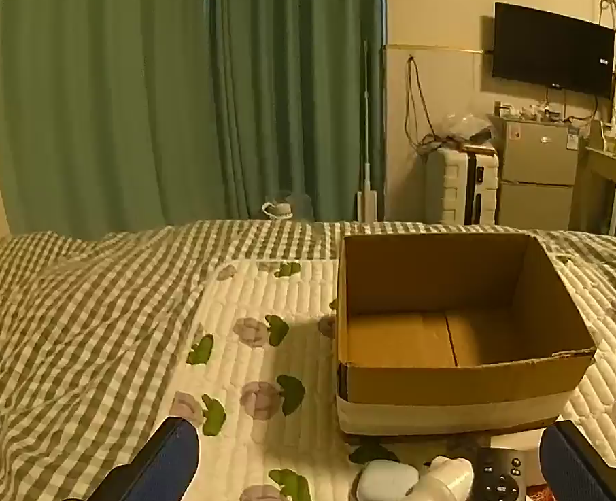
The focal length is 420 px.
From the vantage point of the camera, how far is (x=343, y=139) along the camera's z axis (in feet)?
7.521

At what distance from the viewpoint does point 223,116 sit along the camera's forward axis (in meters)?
2.244

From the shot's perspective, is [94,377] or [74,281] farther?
[74,281]

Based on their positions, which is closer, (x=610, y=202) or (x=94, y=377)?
(x=94, y=377)

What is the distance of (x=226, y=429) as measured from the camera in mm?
350

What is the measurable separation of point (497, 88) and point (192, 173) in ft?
5.349

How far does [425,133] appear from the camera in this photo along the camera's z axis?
7.076ft

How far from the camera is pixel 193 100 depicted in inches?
76.47

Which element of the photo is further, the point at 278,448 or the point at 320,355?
the point at 320,355

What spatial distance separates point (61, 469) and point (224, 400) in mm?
186

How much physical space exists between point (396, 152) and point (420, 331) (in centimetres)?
190.9

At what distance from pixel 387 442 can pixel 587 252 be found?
0.472 meters

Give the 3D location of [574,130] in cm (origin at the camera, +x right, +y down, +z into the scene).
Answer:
(124.2, -62.2, 166.2)

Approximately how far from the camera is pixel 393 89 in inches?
83.05

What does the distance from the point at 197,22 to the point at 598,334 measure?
217.9 centimetres

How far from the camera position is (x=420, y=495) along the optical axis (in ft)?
0.849

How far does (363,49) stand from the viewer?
6.895 ft

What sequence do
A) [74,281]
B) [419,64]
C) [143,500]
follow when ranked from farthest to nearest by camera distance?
1. [419,64]
2. [74,281]
3. [143,500]

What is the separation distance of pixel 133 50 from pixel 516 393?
1.592 metres

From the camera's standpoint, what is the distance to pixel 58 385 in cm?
33.9

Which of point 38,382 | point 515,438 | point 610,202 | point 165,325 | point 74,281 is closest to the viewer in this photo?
point 515,438

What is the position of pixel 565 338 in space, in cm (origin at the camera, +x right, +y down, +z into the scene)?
(24.2, 7.9, 33.5)

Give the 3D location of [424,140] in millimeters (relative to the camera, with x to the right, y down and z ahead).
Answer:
(615, -611, 2165)
